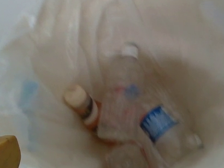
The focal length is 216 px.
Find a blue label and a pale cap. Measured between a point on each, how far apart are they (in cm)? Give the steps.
Blue label: at (156, 122), depth: about 35.0 cm
Pale cap: at (81, 101), depth: about 34.5 cm
Gap in the image plane: about 12.5 cm
Depth gap = 35.0 - 34.5 = 0.5 cm
Straight-line distance = sqrt(gap in the image plane^2 + depth gap^2) = sqrt(12.5^2 + 0.5^2) = 12.5 cm
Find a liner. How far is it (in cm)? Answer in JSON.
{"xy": [213, 22], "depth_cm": 25.2}
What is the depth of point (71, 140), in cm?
31.2
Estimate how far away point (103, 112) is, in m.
0.353
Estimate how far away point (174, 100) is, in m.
0.453
